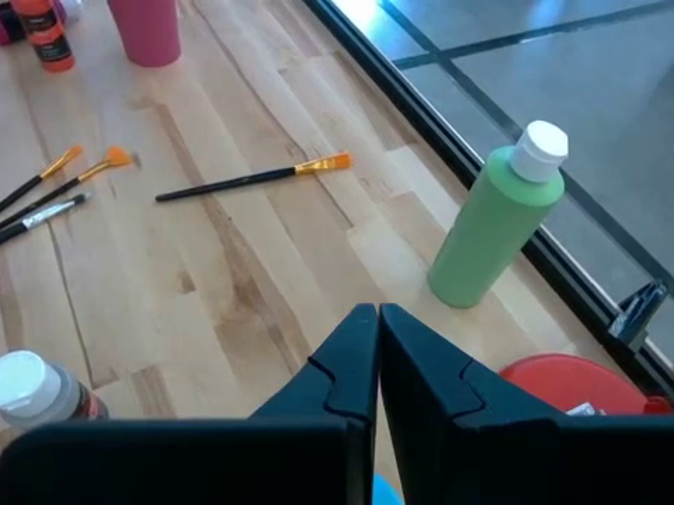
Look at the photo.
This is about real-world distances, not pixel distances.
| distance between the point at (496, 68) and the point at (329, 317) | 205.0 cm |
| range the point at (573, 41) to the point at (501, 215) | 248.8 cm |
| the point at (245, 219) to the point at (589, 403) dist | 30.1 cm |
| the point at (245, 219) depth value | 40.1 cm |
| farther from viewpoint the point at (589, 403) vs the point at (496, 68) | the point at (496, 68) |
| the point at (501, 215) z distance from camera | 28.0 cm |
| the point at (329, 317) depth estimate | 35.8 cm |
| depth to the point at (86, 32) | 52.4 cm |
